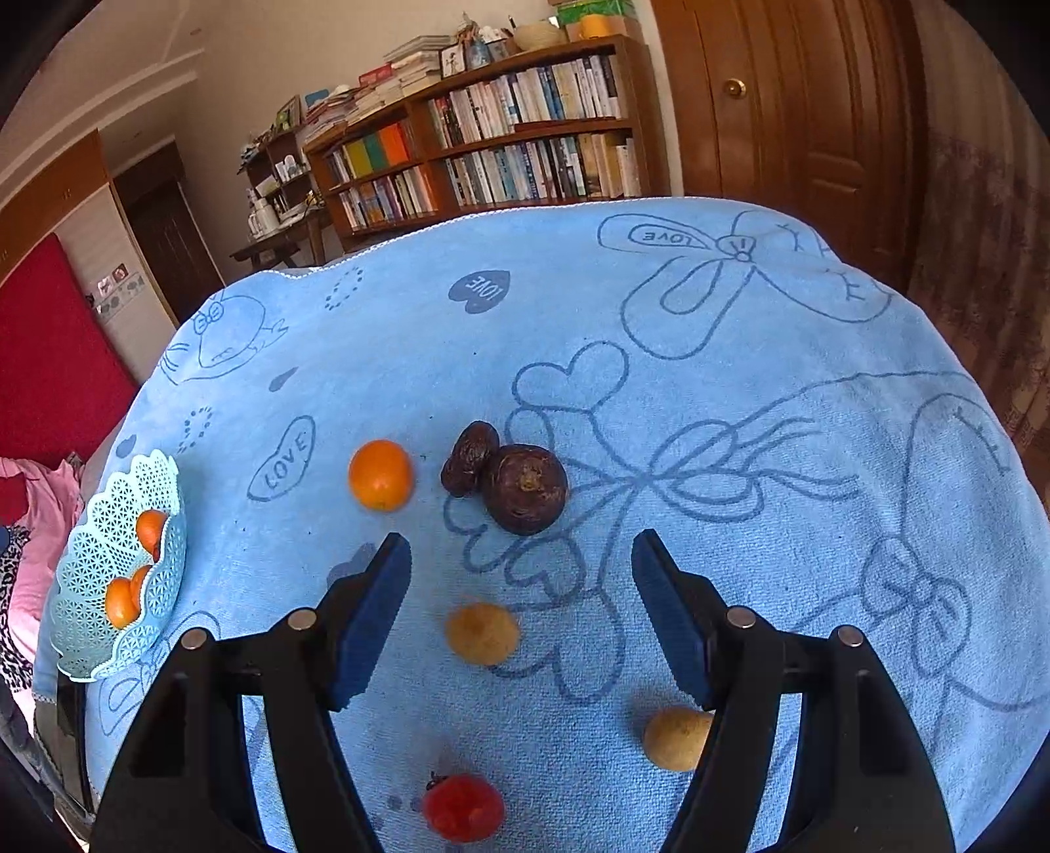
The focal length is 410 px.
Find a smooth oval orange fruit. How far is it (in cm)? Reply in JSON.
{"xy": [380, 475], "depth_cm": 20.4}
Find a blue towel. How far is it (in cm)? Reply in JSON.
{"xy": [727, 389], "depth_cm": 21.8}
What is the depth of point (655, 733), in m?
0.103
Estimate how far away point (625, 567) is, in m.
0.166
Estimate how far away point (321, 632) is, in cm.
6.9
